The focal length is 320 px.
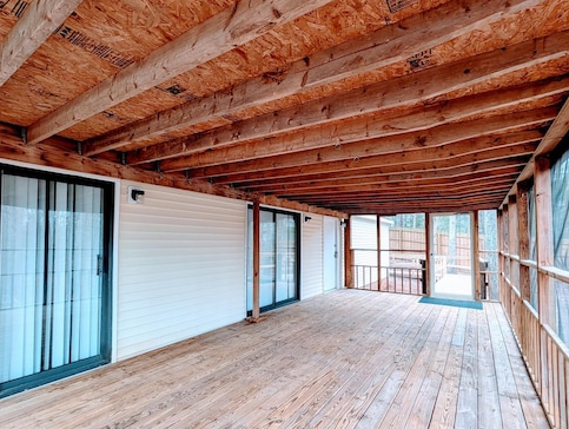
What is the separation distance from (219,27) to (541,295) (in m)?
3.53

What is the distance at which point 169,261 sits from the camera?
440 cm

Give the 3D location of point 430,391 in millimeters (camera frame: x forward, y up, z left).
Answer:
(3063, -1722, -1407)

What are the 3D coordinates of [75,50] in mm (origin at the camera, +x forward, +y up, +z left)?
(1780, 898, 1151)

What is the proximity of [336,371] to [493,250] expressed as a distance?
23.3 feet

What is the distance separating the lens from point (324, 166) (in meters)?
4.18

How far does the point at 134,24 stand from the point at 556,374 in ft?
12.2

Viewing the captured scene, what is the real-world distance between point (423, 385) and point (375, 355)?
88cm

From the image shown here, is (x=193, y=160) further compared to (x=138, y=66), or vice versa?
(x=193, y=160)

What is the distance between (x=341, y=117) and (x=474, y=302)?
7.11 meters

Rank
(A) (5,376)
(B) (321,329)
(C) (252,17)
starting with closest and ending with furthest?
(C) (252,17), (A) (5,376), (B) (321,329)

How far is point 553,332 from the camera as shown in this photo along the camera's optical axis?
9.03 feet

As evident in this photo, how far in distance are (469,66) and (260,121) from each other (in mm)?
1529

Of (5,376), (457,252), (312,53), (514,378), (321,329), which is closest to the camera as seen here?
(312,53)

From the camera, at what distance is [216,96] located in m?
2.35

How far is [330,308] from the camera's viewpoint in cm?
680

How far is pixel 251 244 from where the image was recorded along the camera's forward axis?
612 cm

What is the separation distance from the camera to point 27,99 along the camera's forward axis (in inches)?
94.1

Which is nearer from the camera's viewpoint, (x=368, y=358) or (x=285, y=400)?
(x=285, y=400)

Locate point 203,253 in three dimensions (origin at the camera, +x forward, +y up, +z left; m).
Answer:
(4.98, -0.63, 1.29)

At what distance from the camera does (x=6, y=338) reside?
285cm

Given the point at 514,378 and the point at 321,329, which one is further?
the point at 321,329

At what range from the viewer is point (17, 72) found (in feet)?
6.59
